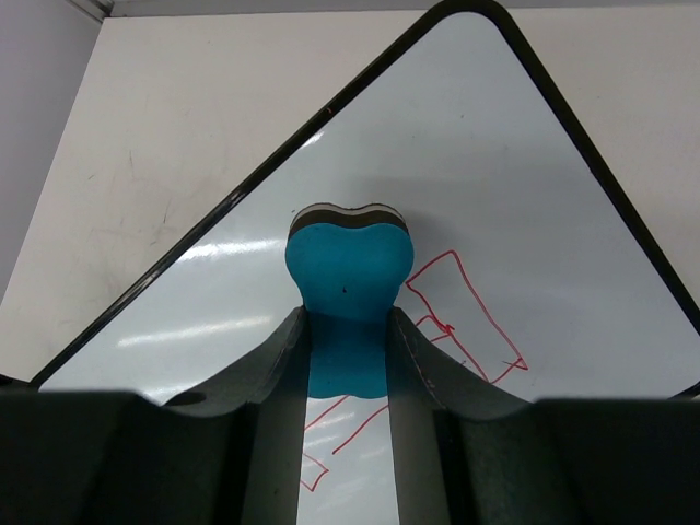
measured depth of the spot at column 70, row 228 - 20.5 inches
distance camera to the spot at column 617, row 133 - 10.2 inches
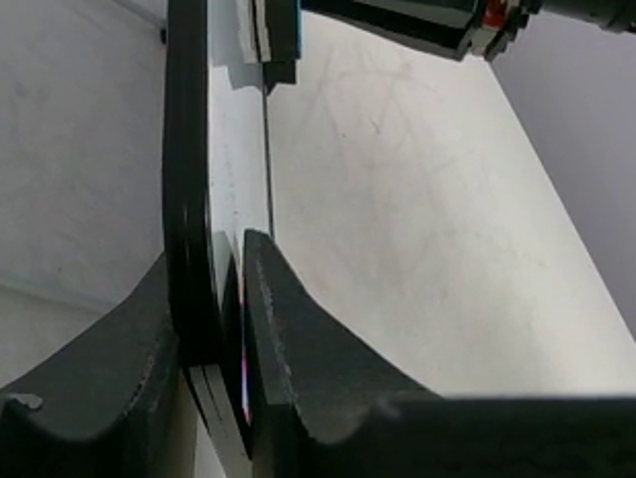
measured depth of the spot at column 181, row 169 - 3.7 inches
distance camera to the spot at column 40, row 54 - 11.9 inches
